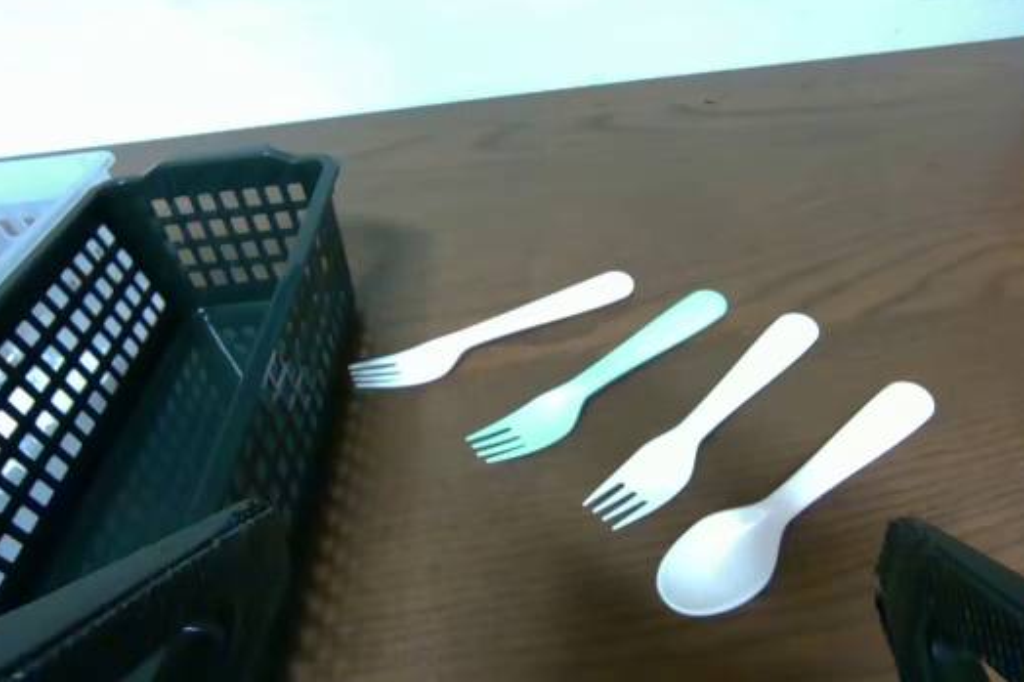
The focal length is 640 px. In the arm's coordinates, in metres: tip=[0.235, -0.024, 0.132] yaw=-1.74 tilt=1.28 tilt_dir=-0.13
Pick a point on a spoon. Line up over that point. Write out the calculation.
Spoon: at (720, 563)
Spot straight below the gripper: below the picture
Gap right in the picture ≈ 0.038 m
Gap up in the picture ≈ 0.072 m
Picture right, in the arm's axes = (cos(yaw), sin(yaw)) = (cos(-1.74), sin(-1.74)) = (-0.168, -0.986)
Picture up, in the arm's axes = (-sin(yaw), cos(yaw)) = (0.986, -0.168)
Move = gap right × picture right + gap up × picture up = 0.038 × (-0.168, -0.986) + 0.072 × (0.986, -0.168) = (0.065, -0.050) m
New position = tip + move = (0.235, -0.024) + (0.065, -0.050) = (0.300, -0.074) m
Length of the move = √(0.065² + (-0.050)²) = 0.082 m
Lined up already (within 0.02 m)? 0.082 ≥ 0.02, so no
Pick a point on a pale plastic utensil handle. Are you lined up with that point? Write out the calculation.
Pale plastic utensil handle: at (792, 331)
Spot straight below the gripper: below the picture
Gap right in the picture ≈ 0.095 m
Gap up in the picture ≈ 0.198 m
Picture right, in the arm's axes = (cos(yaw), sin(yaw)) = (cos(-1.74), sin(-1.74)) = (-0.168, -0.986)
Picture up, in the arm's axes = (-sin(yaw), cos(yaw)) = (0.986, -0.168)
Move = gap right × picture right + gap up × picture up = 0.095 × (-0.168, -0.986) + 0.198 × (0.986, -0.168) = (0.179, -0.127) m
New position = tip + move = (0.235, -0.024) + (0.179, -0.127) = (0.414, -0.151) m
Length of the move = √(0.179² + (-0.127)²) = 0.219 m
Lined up (within 0.02 m)? 0.219 ≥ 0.02, so no
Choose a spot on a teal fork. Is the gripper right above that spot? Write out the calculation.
Teal fork: at (540, 421)
Spot straight below the gripper: below the picture
Gap right in the picture ≈ -0.033 m
Gap up in the picture ≈ 0.146 m
Picture right, in the arm's axes = (cos(yaw), sin(yaw)) = (cos(-1.74), sin(-1.74)) = (-0.168, -0.986)
Picture up, in the arm's axes = (-sin(yaw), cos(yaw)) = (0.986, -0.168)
Move = gap right × picture right + gap up × picture up = -0.033 × (-0.168, -0.986) + 0.146 × (0.986, -0.168) = (0.149, 0.008) m
New position = tip + move = (0.235, -0.024) + (0.149, 0.008) = (0.384, -0.016) m
Length of the move = √(0.149² + 0.008²) = 0.149 m
Lined up (within 0.02 m)? 0.149 ≥ 0.02, so no
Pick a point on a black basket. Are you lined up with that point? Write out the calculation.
Black basket: at (149, 356)
Spot straight below the gripper: below the picture
Gap right in the picture ≈ -0.242 m
Gap up in the picture ≈ 0.190 m
Picture right, in the arm's axes = (cos(yaw), sin(yaw)) = (cos(-1.74), sin(-1.74)) = (-0.168, -0.986)
Picture up, in the arm's axes = (-sin(yaw), cos(yaw)) = (0.986, -0.168)
Move = gap right × picture right + gap up × picture up = -0.242 × (-0.168, -0.986) + 0.190 × (0.986, -0.168) = (0.228, 0.207) m
New position = tip + move = (0.235, -0.024) + (0.228, 0.207) = (0.463, 0.183) m
Length of the move = √(0.228² + 0.207²) = 0.308 m
Lined up (within 0.02 m)? 0.308 ≥ 0.02, so no
